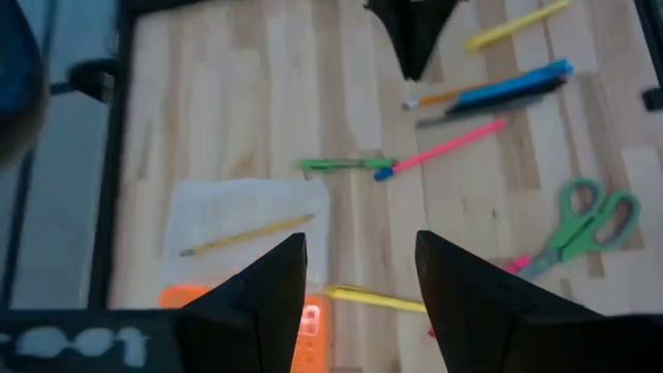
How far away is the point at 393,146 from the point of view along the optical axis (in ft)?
1.42

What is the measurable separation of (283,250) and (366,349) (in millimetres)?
346

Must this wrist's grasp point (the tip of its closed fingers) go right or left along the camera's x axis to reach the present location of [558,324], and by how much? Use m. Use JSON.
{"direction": "right", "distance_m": 0.023}

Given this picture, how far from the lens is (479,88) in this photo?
0.42 metres

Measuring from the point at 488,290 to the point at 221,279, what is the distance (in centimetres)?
42.4

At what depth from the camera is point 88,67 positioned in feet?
1.72

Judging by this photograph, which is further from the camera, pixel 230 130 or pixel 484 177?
pixel 230 130

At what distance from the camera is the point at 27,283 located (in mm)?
1557

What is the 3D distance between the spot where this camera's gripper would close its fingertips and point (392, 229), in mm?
309

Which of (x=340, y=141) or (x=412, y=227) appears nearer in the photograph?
(x=412, y=227)

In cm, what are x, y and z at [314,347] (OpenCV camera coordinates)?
(-2.3, 18.7, 39.5)

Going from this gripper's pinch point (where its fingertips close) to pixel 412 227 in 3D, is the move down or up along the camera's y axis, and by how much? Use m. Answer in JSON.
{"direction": "down", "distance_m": 0.026}

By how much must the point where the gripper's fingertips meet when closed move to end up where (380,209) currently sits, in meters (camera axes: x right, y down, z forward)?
(0.048, 0.006, 0.309)

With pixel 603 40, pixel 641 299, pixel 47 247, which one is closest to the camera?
pixel 641 299

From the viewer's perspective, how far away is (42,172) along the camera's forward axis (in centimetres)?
168.4

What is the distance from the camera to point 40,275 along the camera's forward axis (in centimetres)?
154.9

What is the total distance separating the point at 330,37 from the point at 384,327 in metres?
0.40

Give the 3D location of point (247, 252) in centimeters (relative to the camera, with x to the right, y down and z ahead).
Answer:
(-11.4, 8.2, 44.1)

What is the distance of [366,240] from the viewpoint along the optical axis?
1.360 ft

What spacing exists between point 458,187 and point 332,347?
0.24 metres

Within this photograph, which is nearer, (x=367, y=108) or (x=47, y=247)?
(x=367, y=108)

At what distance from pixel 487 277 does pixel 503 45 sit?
0.45m

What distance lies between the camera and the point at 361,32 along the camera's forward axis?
1.576ft

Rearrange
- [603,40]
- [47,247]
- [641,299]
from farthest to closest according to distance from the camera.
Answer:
1. [47,247]
2. [603,40]
3. [641,299]

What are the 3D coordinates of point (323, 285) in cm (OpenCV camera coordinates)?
(-1.3, 11.7, 41.2)

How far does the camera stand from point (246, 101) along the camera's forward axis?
0.50 m

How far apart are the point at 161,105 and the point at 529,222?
1.795 feet
